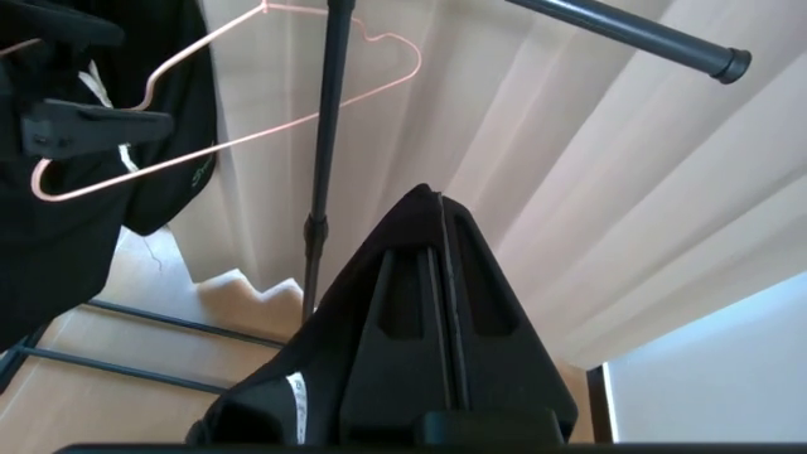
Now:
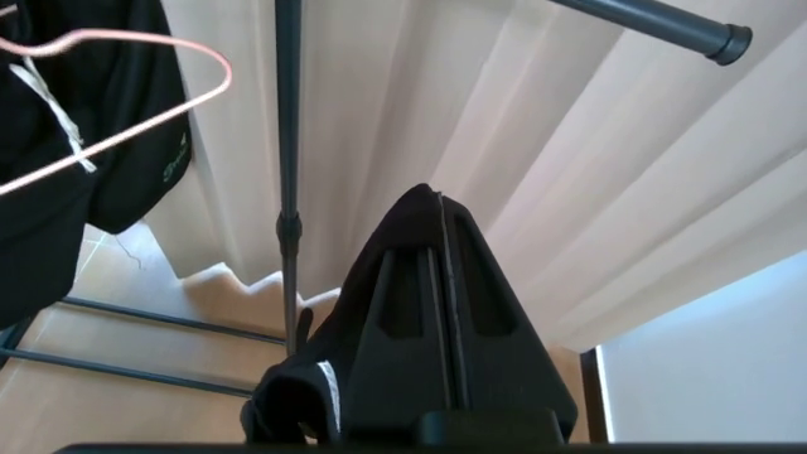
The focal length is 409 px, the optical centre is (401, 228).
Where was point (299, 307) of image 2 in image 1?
[313, 310]
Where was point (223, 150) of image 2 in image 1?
[248, 158]
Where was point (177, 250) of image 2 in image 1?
[195, 255]
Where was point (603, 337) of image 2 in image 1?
[610, 354]
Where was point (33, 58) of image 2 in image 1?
[97, 66]
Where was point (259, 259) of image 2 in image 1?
[273, 265]
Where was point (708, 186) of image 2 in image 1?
[715, 202]
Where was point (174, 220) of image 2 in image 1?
[195, 225]
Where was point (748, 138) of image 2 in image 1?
[753, 156]
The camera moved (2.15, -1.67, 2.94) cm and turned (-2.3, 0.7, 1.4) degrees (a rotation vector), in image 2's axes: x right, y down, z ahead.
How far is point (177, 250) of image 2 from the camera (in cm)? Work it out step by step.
In image 1: (195, 255)
Lens distortion: small
Corrected for the turn = (195, 255) rotated by (2.3, -0.7, -1.4) degrees = (190, 244)
Disparity in x = 190 - 177 = 13 px
Pixels from centre = 190 - 401 = -211 px
Depth = (focal length * move right - pixels from centre * move ahead) / disparity = (409 * 2.15 - (-211) * 2.94) / 13 = (879.35 - (-620.34)) / 13 = 1499.69 / 13 = 115.4 cm
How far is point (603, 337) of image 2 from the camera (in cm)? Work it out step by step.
In image 1: (610, 354)
Lens distortion: small
Corrected for the turn = (610, 354) rotated by (2.3, -0.7, -1.4) degrees = (604, 331)
Disparity in y = 331 - 337 = -6 px, too small to triangulate
Depth ~ 132.2 cm
